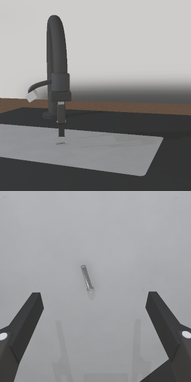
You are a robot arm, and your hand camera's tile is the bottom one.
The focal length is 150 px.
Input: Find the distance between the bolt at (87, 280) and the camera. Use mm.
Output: Maybe 146 millimeters.
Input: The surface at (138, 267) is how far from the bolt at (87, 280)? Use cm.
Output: Approximately 5.1 centimeters.
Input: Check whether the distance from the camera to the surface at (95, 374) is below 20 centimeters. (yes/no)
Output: No
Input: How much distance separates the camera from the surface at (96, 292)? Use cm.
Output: Its depth is about 16.0 centimeters.
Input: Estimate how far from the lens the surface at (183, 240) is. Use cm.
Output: Around 13.2 centimeters.
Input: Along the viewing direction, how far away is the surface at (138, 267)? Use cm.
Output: Estimated at 14.5 centimeters.
